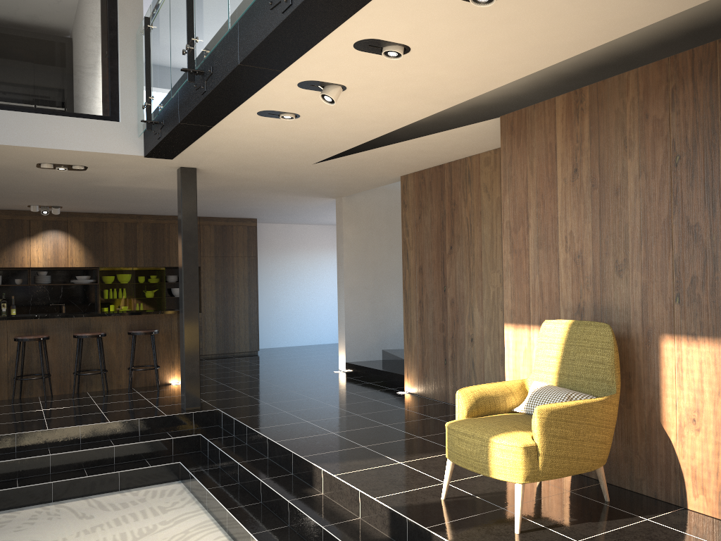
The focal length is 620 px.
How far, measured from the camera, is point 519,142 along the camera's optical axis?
15.9ft

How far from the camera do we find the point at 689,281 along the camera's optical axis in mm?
3652

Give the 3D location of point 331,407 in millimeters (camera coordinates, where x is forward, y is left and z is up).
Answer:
(6903, 315, -1420)

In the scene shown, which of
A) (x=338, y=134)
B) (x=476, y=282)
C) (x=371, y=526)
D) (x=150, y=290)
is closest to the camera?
(x=371, y=526)

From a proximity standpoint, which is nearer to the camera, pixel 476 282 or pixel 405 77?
pixel 405 77

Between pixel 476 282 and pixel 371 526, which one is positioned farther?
pixel 476 282

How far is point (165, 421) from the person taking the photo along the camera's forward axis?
664 centimetres

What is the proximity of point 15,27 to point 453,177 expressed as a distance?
85.4ft

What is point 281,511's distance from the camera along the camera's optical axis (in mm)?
4601

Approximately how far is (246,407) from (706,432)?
15.6ft

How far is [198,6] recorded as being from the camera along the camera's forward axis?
4222mm

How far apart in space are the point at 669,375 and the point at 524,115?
2190 mm

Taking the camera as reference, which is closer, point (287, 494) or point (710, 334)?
point (710, 334)

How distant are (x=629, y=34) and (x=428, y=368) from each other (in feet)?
13.9

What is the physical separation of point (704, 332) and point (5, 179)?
7536mm

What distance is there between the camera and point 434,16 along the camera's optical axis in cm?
312

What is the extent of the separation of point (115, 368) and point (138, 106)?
150 inches

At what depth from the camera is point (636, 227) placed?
396 cm

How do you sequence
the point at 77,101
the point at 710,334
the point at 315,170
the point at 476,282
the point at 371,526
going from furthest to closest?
the point at 77,101, the point at 315,170, the point at 476,282, the point at 371,526, the point at 710,334

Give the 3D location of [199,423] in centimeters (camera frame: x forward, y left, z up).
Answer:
(681, 176, -158)

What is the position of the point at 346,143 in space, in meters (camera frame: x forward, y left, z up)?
(5.91, 0.13, 1.28)

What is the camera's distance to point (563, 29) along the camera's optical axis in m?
3.31

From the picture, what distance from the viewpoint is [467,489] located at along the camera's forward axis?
4099 millimetres
